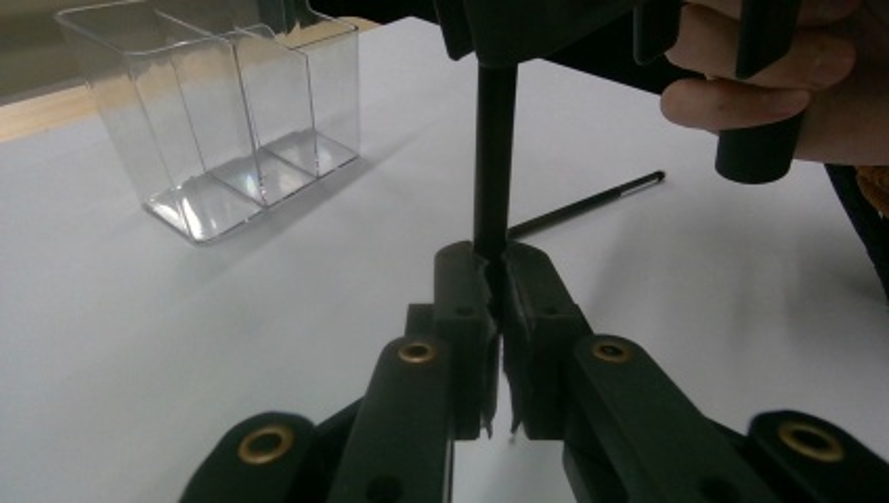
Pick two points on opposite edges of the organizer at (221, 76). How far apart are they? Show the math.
Actual span ≈ 13.8 cm
Opposite edges: (113, 136), (350, 26)
Apparent span = √((350 - 113)² + (136 - 26)²) = 261 px
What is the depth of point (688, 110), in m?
0.15
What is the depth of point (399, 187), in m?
0.29
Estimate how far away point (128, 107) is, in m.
0.20
